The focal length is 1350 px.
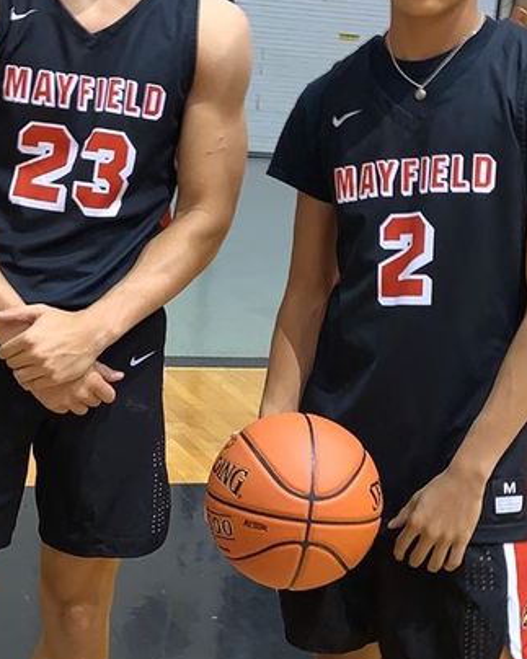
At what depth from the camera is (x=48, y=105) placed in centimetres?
192

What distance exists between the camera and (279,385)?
1.98 metres

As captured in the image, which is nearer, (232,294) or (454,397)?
(454,397)

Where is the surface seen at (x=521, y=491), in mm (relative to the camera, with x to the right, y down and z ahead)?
(351, 222, 1848)

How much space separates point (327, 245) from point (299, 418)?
0.95 ft

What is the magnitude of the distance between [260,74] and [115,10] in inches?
435

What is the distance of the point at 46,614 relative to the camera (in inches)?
84.4

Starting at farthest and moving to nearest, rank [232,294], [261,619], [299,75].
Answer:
[299,75]
[232,294]
[261,619]

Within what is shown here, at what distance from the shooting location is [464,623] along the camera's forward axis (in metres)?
1.80

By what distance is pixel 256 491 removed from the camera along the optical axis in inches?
71.3

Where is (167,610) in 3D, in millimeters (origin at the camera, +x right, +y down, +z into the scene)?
(-245, 718, 3417)

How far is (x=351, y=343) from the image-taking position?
1.88 metres

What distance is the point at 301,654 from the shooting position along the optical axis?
324cm

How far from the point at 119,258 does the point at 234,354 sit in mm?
4037

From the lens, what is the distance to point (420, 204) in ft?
5.94

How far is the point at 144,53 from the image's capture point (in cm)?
196

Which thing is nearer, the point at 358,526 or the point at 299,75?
the point at 358,526

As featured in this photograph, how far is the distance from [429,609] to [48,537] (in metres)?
0.60

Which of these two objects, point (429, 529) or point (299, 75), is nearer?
point (429, 529)

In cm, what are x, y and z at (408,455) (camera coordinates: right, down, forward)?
(20, 17, 185)

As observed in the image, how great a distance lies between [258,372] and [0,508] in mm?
3778

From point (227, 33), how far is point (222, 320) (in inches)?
186

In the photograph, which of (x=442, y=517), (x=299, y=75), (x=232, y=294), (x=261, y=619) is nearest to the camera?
(x=442, y=517)
